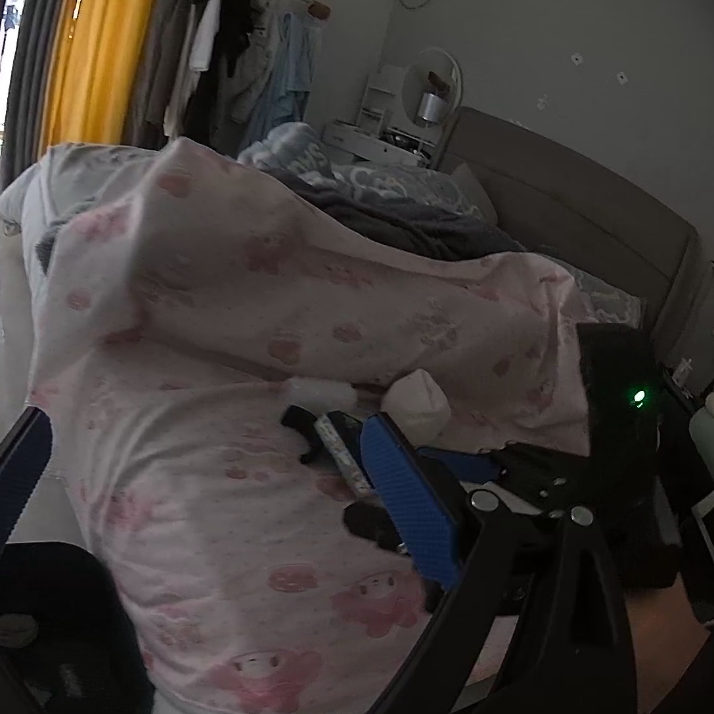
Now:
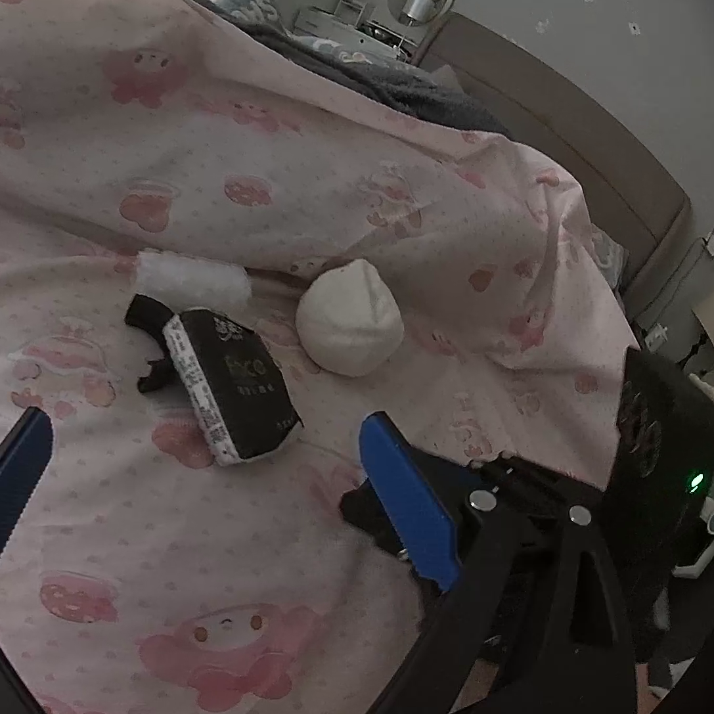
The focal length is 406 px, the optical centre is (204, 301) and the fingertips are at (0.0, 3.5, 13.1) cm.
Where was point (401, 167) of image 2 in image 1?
[439, 300]
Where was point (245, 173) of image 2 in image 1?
[343, 320]
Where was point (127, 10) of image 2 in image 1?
[254, 201]
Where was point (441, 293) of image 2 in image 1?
[475, 382]
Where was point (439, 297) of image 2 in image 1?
[473, 386]
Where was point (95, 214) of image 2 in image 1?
[251, 354]
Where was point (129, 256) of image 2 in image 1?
[277, 381]
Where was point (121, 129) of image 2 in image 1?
[258, 292]
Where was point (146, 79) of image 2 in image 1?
[269, 252]
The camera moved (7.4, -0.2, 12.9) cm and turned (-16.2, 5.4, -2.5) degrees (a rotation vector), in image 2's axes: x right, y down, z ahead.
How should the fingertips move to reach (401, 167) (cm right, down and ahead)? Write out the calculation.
In image 1: (439, 300)
Lens distortion: too large to triangulate
Depth by eye ≈ 26.4 cm
Right of the camera ≈ 14.6 cm
Down from the camera ≈ -10.0 cm
Offset = (right, down, depth) - fingertips = (14.6, -10.0, 26.4) - (0.0, 3.5, 13.1) = (14.6, -13.5, 13.3) cm
Between the fingers? no
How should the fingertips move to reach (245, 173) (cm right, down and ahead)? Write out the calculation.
In image 1: (343, 320)
Lens distortion: too large to triangulate
Depth by eye ≈ 24.6 cm
Right of the camera ≈ 2.6 cm
Down from the camera ≈ -8.1 cm
Offset = (right, down, depth) - fingertips = (2.6, -8.1, 24.6) - (0.0, 3.5, 13.1) = (2.6, -11.6, 11.5) cm
Between the fingers? no
